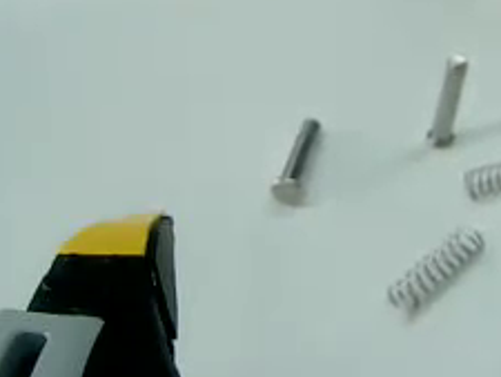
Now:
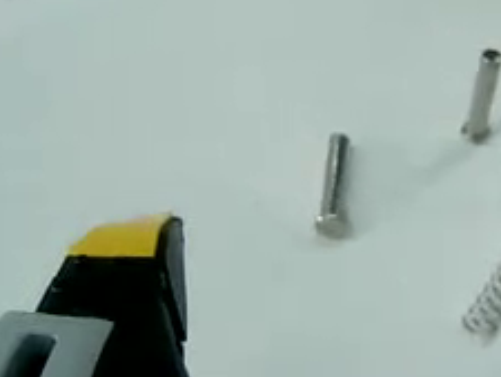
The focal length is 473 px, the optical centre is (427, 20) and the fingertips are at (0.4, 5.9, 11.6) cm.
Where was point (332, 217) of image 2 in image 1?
[290, 183]
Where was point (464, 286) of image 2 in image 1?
[395, 264]
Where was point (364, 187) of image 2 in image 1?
[326, 167]
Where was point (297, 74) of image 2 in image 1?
[287, 70]
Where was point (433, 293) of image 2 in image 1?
[366, 269]
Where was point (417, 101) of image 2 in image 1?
[391, 106]
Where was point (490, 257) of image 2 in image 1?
[427, 242]
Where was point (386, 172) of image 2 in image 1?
[349, 158]
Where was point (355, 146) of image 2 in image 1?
[325, 131]
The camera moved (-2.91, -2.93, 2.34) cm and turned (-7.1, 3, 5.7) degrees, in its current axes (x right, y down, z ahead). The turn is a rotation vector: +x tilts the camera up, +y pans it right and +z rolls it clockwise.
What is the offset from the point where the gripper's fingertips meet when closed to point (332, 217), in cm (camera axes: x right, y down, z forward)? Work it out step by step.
In image 1: (290, 183)
Lens distortion: significant, but it mostly cancels in the depth
Corrected for the turn = (290, 183) rotated by (7.1, -3, -5.7) degrees = (282, 135)
Disparity in y = 135 − 217 = -82 px
Pixels from centre = 135 − 20 = 115 px
Depth = (focal length × move down − pixels from centre × move ahead) ÷ disparity = (473 × (-2.93) − 115 × 2.34) ÷ (-82) = (-1385.89 − 269.1) ÷ (-82) = -1654.99 ÷ (-82) = 20.2 cm
Right of the camera ≈ -4.4 cm
Down from the camera ≈ 9.1 cm
From the fingertips = (right, down, depth) − fingertips = (-4.4, 9.1, 20.2) − (0.4, 5.9, 11.6) = (-4.8, 3.2, 8.6) cm
Between the fingers? no
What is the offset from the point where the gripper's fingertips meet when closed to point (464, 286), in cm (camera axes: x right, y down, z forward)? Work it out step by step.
In image 1: (395, 264)
Lens distortion: too large to triangulate
Depth by eye ≈ 18.5 cm
Right of the camera ≈ 1.6 cm
Down from the camera ≈ 11.8 cm
From the fingertips = (right, down, depth) − fingertips = (1.6, 11.8, 18.5) − (0.4, 5.9, 11.6) = (1.2, 5.9, 6.9) cm
Between the fingers? no
